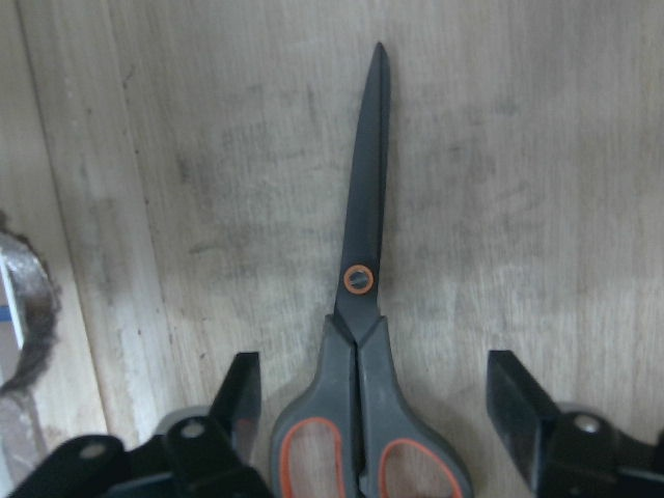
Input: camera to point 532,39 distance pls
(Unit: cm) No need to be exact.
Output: 17 cm
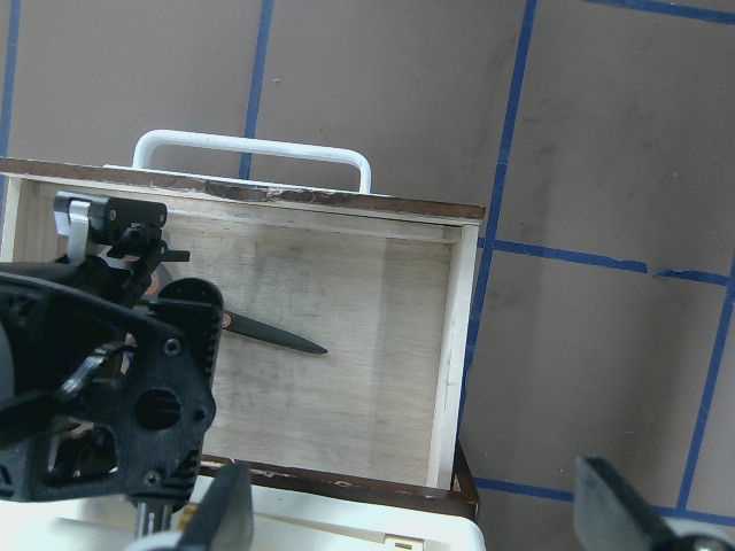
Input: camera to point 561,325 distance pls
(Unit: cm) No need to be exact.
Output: 52 cm
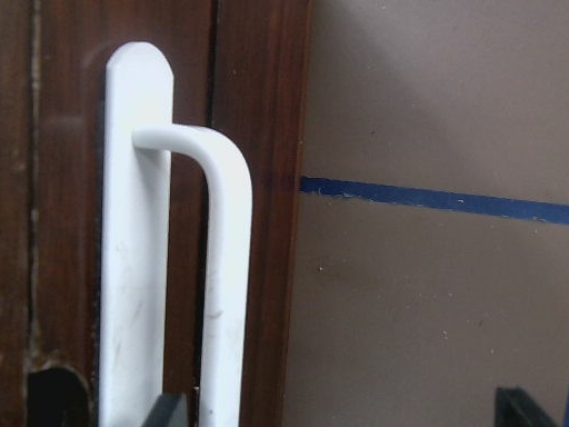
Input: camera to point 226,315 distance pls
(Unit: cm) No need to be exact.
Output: 14 cm
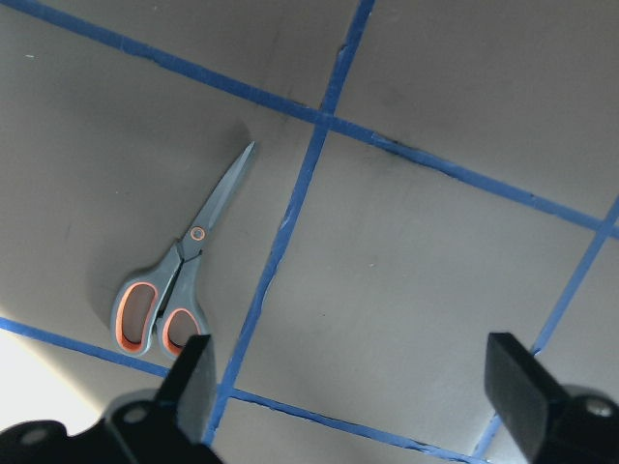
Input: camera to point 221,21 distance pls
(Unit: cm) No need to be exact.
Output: 30 cm
